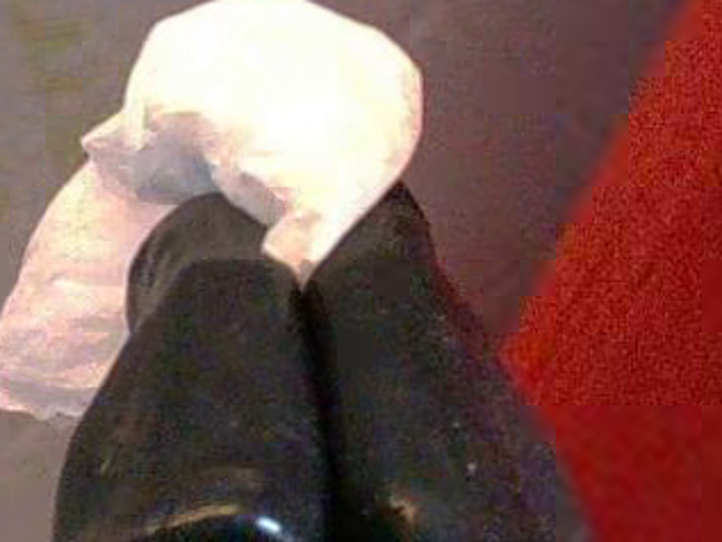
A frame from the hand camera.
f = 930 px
<question>Estimate the true distance between point (231, 144) and point (354, 324). Reply in plain English.</question>
<answer>Straight-line distance, point (231, 144) to point (354, 324): 0.9 inches.</answer>
<question>From the camera, how far is point (176, 142)? Reply in plain English.</question>
<answer>The depth at point (176, 142) is 3.2 inches.</answer>
<question>Which is the more distant of point (33, 103) and point (354, 324)? Reply in plain English.</question>
<answer>Comparing point (33, 103) with point (354, 324), the object at greater depth is point (33, 103).</answer>
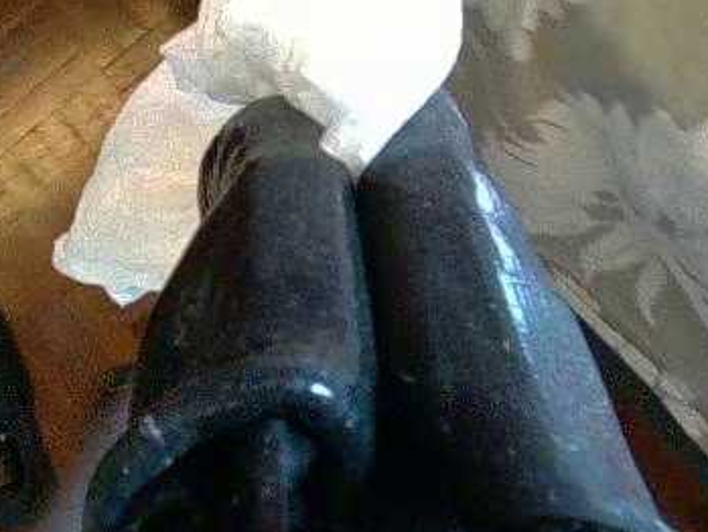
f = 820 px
<question>Estimate the true distance between point (688, 53) and point (625, 59). Reply in plain English.</question>
<answer>Straight-line distance, point (688, 53) to point (625, 59): 0.9 inches.</answer>
<question>From the camera, how far is point (528, 33)? Reply in plain English.</question>
<answer>The depth at point (528, 33) is 13.3 inches.</answer>
<question>Which is the more distant of point (335, 65) and point (5, 59)? Reply in plain English.</question>
<answer>Comparing point (335, 65) with point (5, 59), the object at greater depth is point (5, 59).</answer>
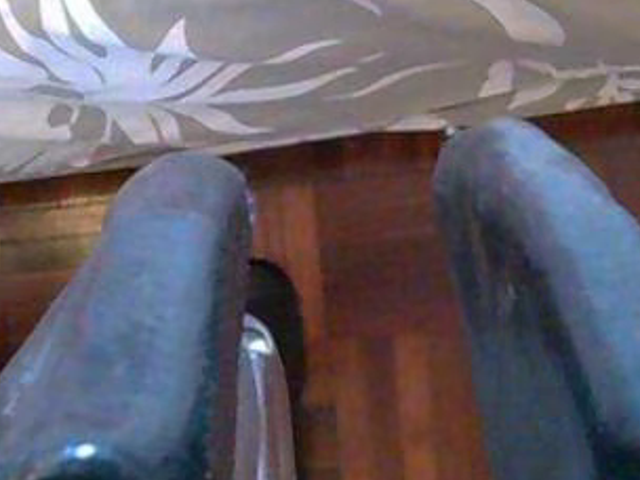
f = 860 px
<question>Estimate the true distance between point (367, 192) and point (224, 28). Reply in plain English.</question>
<answer>Straight-line distance, point (367, 192) to point (224, 28): 13.9 inches.</answer>
<question>From the camera, how far is point (310, 38)? Reply in plain English.</question>
<answer>The depth at point (310, 38) is 13.4 inches.</answer>
